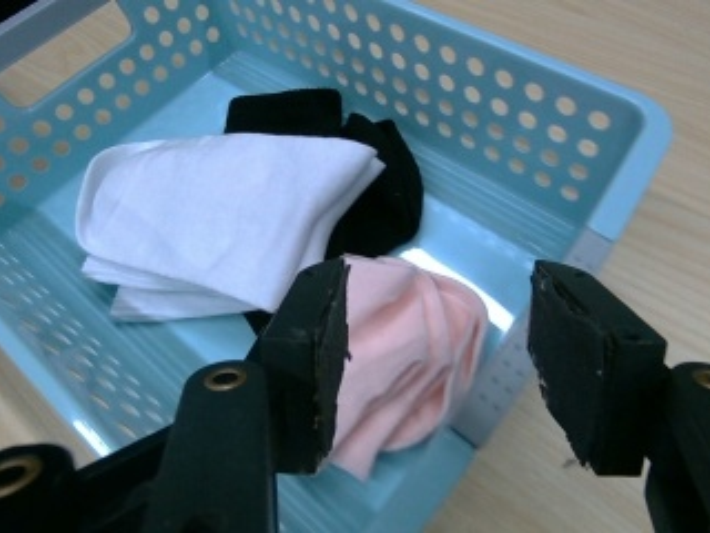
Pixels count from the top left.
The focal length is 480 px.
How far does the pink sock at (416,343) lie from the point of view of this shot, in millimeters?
About 200 mm.
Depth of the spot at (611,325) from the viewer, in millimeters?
About 70 mm.
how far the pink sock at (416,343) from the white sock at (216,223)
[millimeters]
About 109 mm.
